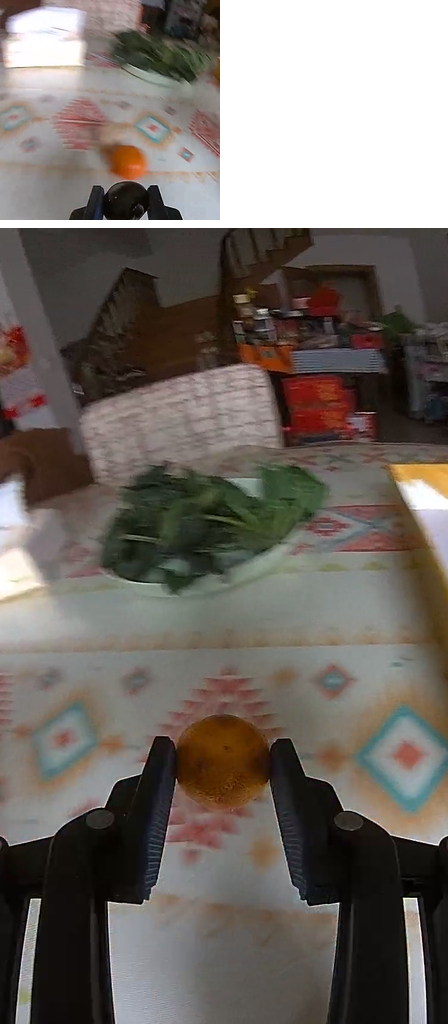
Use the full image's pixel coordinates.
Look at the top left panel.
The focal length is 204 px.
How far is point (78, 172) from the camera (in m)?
0.20
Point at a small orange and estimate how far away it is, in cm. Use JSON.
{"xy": [128, 160], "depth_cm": 18.9}
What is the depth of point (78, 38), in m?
0.32
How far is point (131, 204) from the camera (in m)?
0.11
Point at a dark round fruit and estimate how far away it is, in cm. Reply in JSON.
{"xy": [125, 209], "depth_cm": 10.9}
